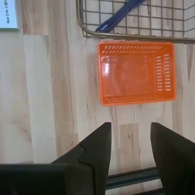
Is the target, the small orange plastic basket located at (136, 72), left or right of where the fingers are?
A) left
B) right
B)
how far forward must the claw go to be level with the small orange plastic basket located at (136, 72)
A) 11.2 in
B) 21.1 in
A)
